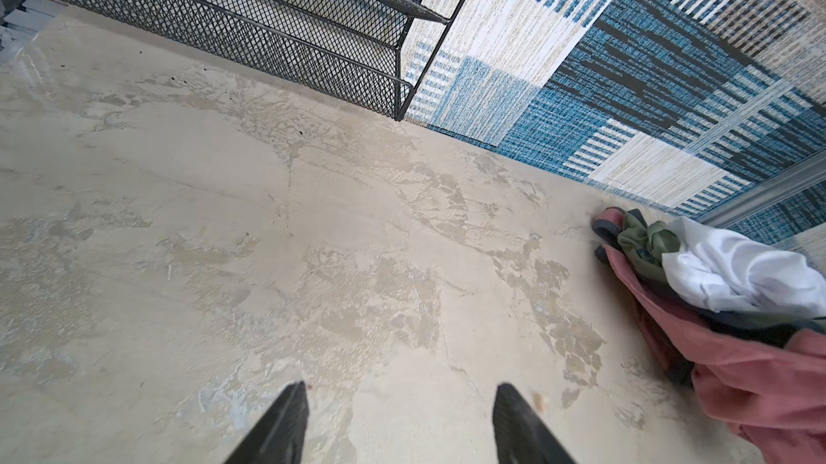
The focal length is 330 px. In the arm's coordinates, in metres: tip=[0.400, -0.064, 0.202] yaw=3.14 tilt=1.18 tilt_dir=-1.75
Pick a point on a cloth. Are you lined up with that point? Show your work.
Cloth: pixel (785, 403)
Spot straight below the gripper: (295, 460)
Error right in the image: about 0.429 m
Error up in the image: about 0.041 m
Image right, in the arm's axes = (cos(yaw), sin(yaw)) = (cos(3.14), sin(3.14)) = (-1.000, 0.002)
Image up, in the arm's axes = (-sin(yaw), cos(yaw)) = (-0.002, -1.000)
Move = error right * image right + error up * image up = 0.429 * (-1.000, 0.002) + 0.041 * (-0.002, -1.000) = (-0.429, -0.040) m
New position = tip + move = (0.400, -0.064) + (-0.429, -0.040) = (-0.029, -0.104) m
Distance to move = sqrt((-0.429)^2 + (-0.040)^2) = 0.431 m
Lined up (within 0.02 m)? 0.431 >= 0.02, so no
